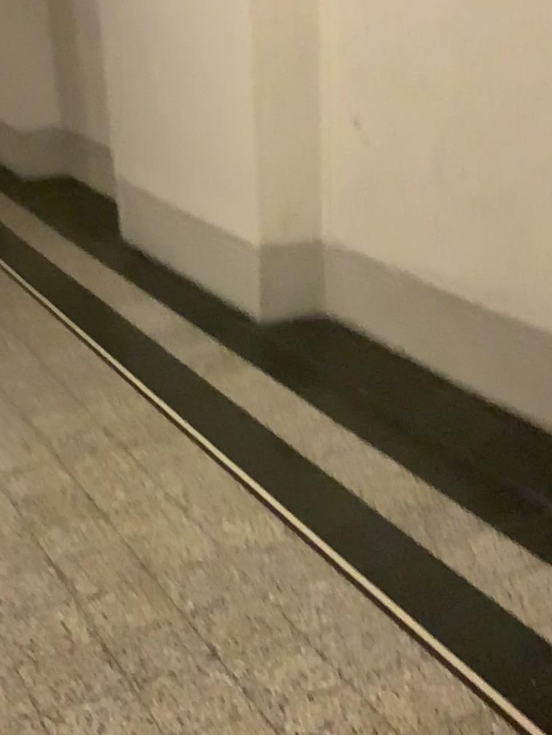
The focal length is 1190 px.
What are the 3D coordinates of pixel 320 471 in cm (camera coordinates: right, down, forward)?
(12, 28, 326)

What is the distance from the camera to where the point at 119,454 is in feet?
11.2

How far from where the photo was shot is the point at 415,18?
3.74 meters

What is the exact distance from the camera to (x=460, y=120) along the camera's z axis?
3632mm

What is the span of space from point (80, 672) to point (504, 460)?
4.55 ft

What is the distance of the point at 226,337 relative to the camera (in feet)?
14.2

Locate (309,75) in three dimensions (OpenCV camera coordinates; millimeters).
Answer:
(117, -1044, 4373)

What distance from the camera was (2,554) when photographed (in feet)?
9.49

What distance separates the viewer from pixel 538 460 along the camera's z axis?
10.7ft

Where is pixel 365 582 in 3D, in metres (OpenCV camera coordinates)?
(0.20, 0.49, 2.70)

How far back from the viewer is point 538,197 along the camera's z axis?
132 inches

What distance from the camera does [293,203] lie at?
14.8 feet

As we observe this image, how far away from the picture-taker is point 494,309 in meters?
3.65
